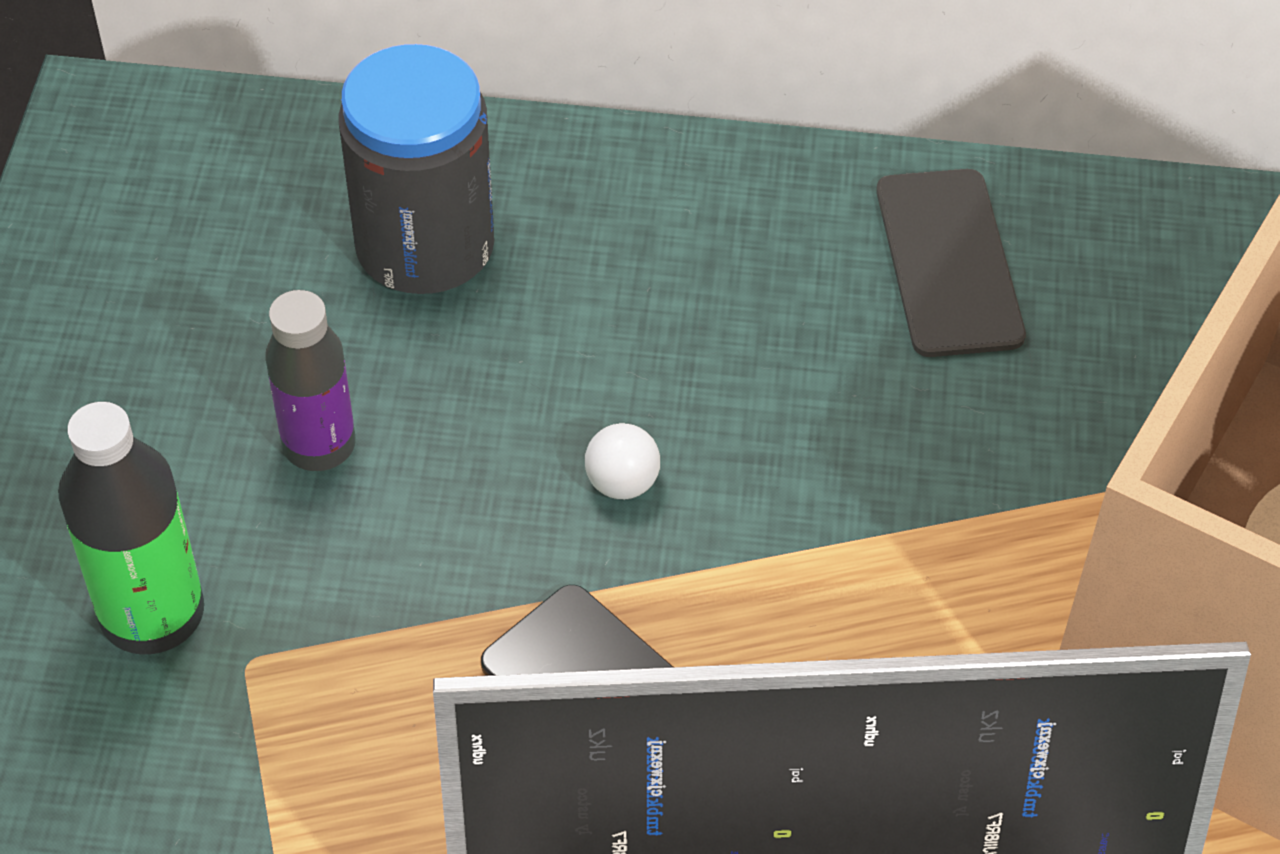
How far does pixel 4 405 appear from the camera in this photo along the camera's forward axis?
1.42 metres

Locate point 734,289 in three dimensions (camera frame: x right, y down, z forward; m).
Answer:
(0.058, -0.084, 1.479)

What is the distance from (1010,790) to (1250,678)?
144 mm

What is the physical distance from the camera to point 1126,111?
167.8cm

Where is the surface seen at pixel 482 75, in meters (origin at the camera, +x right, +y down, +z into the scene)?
(-0.112, -0.250, 1.726)

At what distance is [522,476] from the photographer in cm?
139.6

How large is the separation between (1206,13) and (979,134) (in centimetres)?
18.9

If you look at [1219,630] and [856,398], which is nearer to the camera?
[1219,630]

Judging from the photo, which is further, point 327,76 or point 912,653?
point 327,76

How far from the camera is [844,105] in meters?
1.71

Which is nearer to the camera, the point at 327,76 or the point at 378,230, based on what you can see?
the point at 378,230

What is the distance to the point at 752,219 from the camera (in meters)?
1.51

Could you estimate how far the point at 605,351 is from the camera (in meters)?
1.45

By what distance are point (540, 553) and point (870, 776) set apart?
0.32m

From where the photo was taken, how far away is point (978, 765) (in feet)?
3.63

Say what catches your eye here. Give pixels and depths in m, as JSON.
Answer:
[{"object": "jar", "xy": [417, 168], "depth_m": 1.377}, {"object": "bottle", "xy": [129, 534], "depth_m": 1.231}]

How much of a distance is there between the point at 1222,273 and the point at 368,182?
524mm

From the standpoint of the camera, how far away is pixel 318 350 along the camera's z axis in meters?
1.32
